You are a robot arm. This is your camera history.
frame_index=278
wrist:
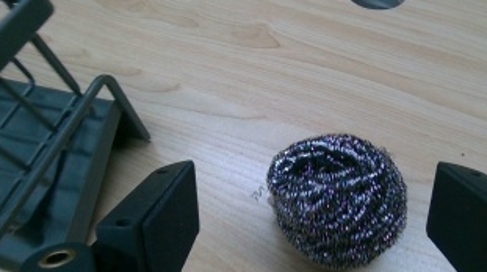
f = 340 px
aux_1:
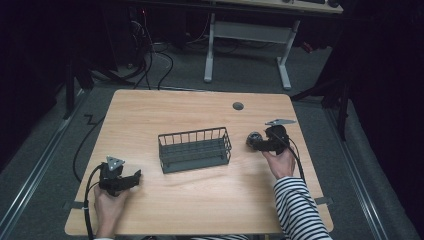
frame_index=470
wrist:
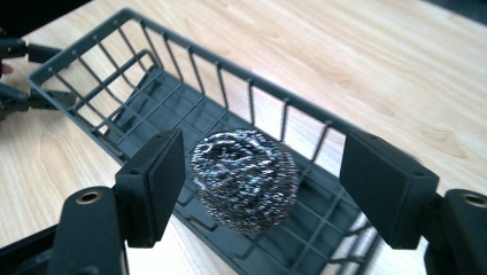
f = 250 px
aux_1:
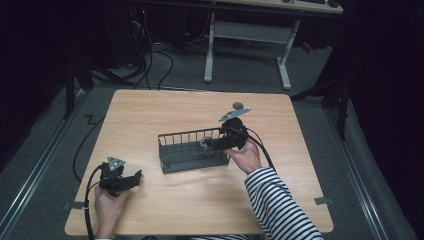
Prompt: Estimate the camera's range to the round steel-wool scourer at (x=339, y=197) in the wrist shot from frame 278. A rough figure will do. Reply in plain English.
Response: The range from the camera to the round steel-wool scourer at (x=339, y=197) in the wrist shot from frame 278 is 13 cm.

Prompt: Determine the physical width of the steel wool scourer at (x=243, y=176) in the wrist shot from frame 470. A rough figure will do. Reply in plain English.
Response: The width of the steel wool scourer at (x=243, y=176) in the wrist shot from frame 470 is 5 cm.

